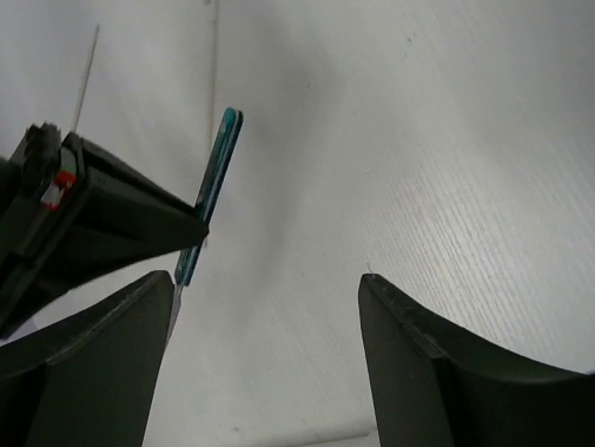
Question: What distance separates the point at (46,1) from the camera in centimeters?
Answer: Looking through the camera, the point at (46,1) is about 44.4cm away.

Question: Which has the larger distance to the camera, the point at (383,175) or the point at (77,86)?
Answer: Of the pair the point at (383,175) and the point at (77,86), the one farther out is the point at (77,86).

Question: How far into the scene is the point at (470,38), counting from the camera in centimeters?
Answer: The point at (470,38) sits 25.8cm from the camera.

Question: Distance of the point at (328,361) from the lens in centimeters?
Answer: The point at (328,361) has a depth from the camera of 35.4cm.

